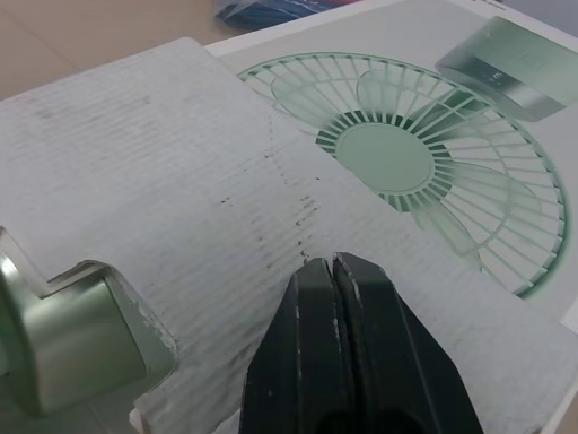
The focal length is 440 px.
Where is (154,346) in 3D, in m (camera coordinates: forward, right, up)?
(0.093, -0.029, -0.027)

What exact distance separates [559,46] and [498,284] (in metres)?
0.149

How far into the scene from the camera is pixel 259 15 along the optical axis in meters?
0.347

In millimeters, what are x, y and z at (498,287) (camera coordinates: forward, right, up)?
(109, 52, -17)

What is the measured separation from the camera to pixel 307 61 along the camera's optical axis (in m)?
0.163

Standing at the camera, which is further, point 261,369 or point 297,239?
point 297,239

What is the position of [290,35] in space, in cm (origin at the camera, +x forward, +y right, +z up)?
(17.4, 0.1, 7.0)

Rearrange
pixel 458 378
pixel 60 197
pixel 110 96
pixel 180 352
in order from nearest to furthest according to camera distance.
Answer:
1. pixel 458 378
2. pixel 180 352
3. pixel 60 197
4. pixel 110 96

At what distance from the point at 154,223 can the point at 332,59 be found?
99 mm

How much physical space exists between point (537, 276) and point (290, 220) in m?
0.067

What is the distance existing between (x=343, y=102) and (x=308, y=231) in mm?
60

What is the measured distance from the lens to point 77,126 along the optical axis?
0.123 meters

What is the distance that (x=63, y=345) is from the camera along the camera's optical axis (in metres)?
0.094

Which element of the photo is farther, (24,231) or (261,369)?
(24,231)

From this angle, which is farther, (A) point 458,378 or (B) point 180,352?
(B) point 180,352

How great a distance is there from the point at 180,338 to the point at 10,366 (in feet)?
0.146

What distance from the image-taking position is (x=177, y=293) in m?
0.094

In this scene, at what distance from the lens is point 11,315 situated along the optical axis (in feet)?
0.303

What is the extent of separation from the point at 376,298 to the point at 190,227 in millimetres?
49

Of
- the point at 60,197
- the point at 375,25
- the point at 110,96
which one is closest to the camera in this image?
the point at 60,197

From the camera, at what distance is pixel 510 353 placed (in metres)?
0.097

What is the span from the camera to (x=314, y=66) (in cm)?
16.2

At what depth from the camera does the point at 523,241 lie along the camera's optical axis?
122 mm
